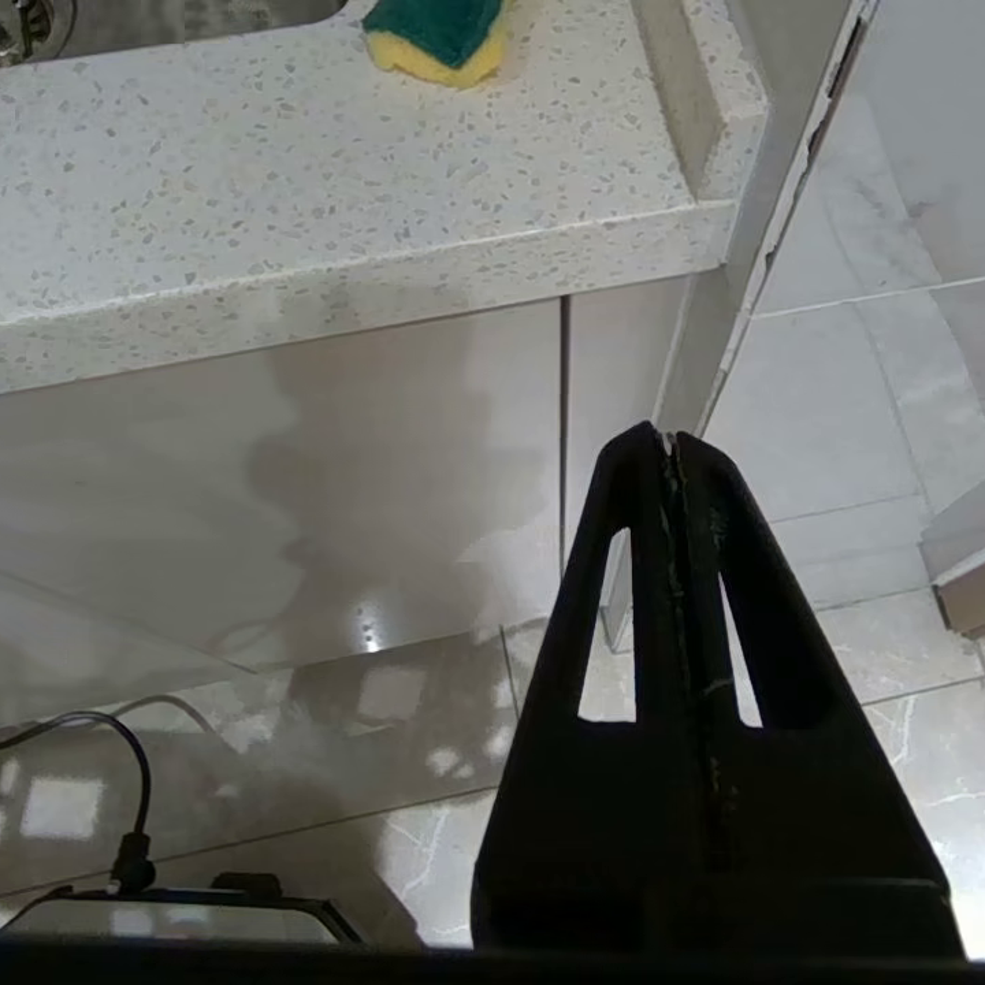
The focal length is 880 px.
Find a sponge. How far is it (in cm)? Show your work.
Position in the image: (442, 56)
Opposite edges: (368, 44), (505, 44)
Size in the image = 505 - 368 = 137 px
Real size ≈ 4.4 cm
Depth = focal length · real size / size in the image = 880 · 4.4 / 137 = 28.3 cm
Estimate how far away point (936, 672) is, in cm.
98.5
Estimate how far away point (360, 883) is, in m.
0.963
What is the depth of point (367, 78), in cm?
29.0
